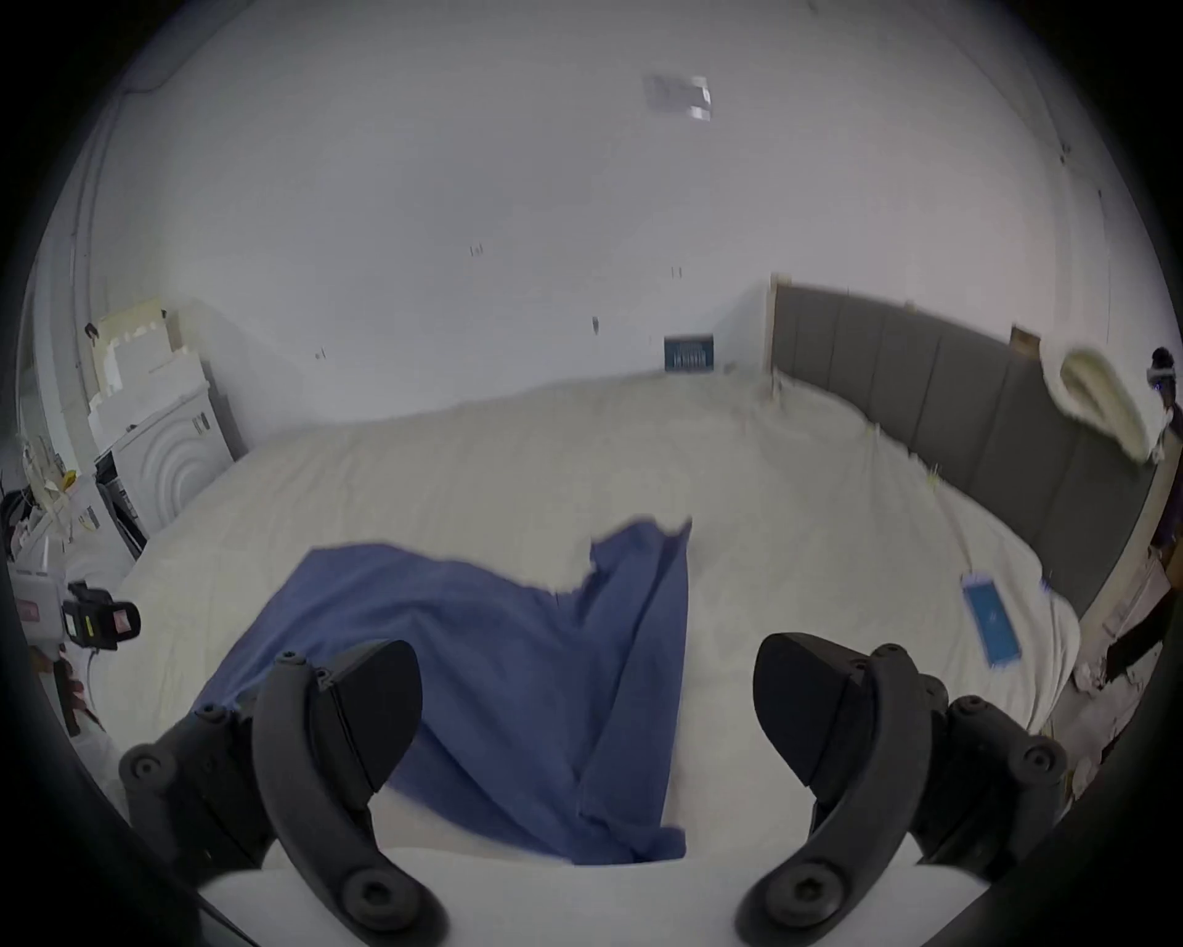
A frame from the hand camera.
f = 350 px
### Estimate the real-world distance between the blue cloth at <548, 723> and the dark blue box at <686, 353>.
Just about 111.6cm.

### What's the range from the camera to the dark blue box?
Around 111.1cm.

